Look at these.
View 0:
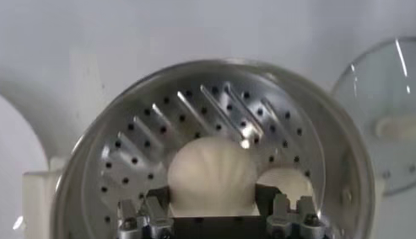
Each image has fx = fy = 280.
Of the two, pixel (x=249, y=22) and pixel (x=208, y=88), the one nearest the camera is pixel (x=208, y=88).
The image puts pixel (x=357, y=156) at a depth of 27.3cm.
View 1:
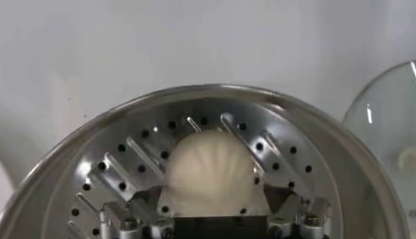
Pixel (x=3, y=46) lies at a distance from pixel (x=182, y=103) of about 27.2cm.
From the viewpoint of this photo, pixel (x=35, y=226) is 21.0cm away.
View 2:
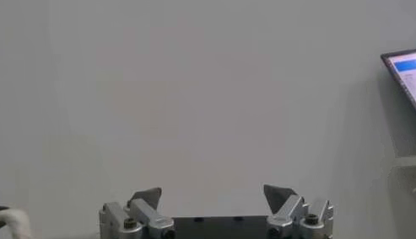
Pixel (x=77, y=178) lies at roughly 61.5cm from the camera.
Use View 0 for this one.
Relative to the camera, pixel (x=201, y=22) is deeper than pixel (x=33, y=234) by 18.7cm.
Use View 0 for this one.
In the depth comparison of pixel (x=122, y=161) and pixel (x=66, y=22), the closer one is pixel (x=122, y=161).
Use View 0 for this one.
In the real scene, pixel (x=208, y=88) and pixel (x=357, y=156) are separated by 16.5cm, point to point.
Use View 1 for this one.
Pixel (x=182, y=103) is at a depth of 24.3cm.
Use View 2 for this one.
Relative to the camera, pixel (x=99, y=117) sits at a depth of 64.6cm.
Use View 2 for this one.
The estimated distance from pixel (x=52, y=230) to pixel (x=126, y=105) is 32.0cm.
